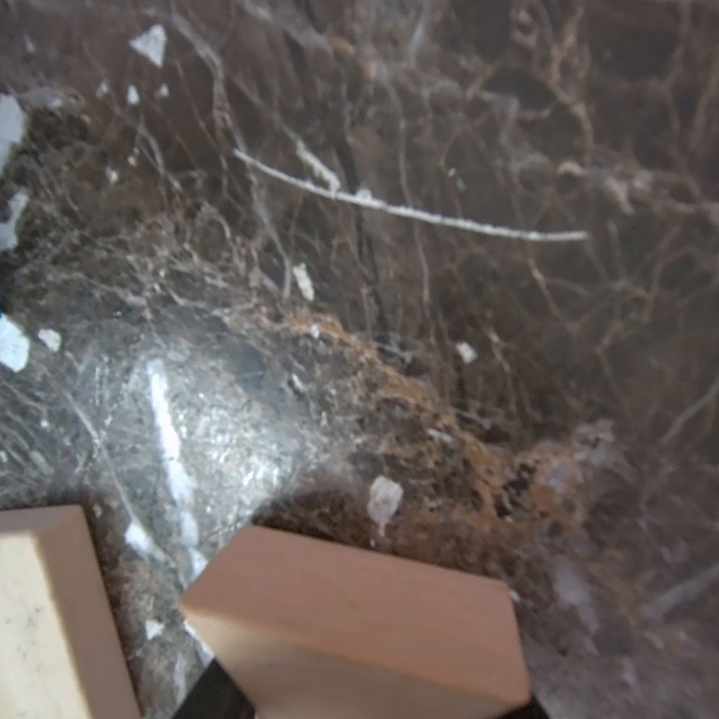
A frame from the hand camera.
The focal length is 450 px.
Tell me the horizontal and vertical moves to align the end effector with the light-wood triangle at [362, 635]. That's 0.1 centimetres right and 2.3 centimetres up.
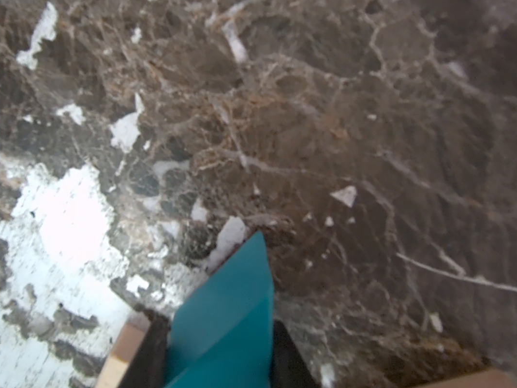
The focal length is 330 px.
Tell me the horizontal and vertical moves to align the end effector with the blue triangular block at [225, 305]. That's 0.3 centimetres right and 1.3 centimetres up.
